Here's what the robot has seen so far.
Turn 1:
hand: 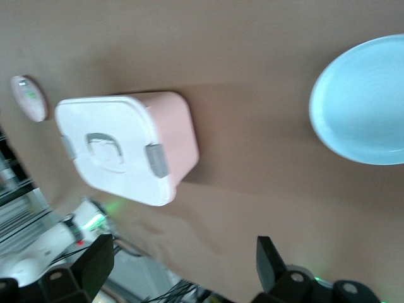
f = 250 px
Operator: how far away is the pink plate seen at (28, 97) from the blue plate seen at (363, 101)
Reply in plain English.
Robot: Estimated: 111.5 cm.
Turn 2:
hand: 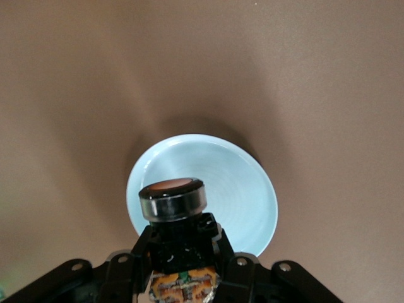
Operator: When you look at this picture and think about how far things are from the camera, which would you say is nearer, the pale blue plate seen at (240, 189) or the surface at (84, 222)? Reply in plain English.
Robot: The nearer one is the pale blue plate seen at (240, 189).
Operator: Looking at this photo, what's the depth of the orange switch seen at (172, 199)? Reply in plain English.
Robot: The orange switch seen at (172, 199) sits about 12.6 cm away.
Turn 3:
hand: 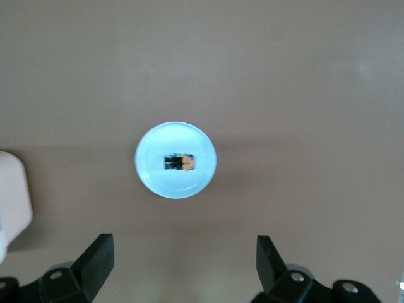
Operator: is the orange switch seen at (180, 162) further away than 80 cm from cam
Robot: Nope.
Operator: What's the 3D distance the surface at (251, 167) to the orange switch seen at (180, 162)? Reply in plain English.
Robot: approx 17.8 cm
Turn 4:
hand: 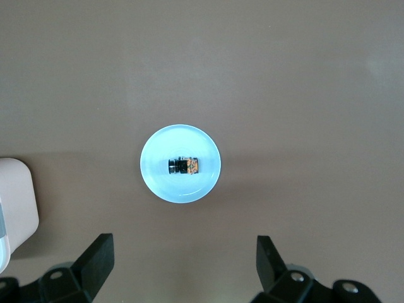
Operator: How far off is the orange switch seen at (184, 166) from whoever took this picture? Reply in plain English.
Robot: 55.0 cm, roughly.
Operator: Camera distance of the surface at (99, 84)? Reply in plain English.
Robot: Maybe 54.8 cm.
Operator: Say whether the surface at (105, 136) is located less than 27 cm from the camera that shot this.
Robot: Nope.
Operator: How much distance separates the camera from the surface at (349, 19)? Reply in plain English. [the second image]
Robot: It's about 22.5 cm away.
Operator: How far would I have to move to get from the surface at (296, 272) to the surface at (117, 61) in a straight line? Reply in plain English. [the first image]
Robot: About 63.2 cm.
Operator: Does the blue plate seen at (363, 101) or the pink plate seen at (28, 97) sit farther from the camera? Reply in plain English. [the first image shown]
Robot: The pink plate, by depth.
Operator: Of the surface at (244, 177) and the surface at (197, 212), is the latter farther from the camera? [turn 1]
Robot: Yep.
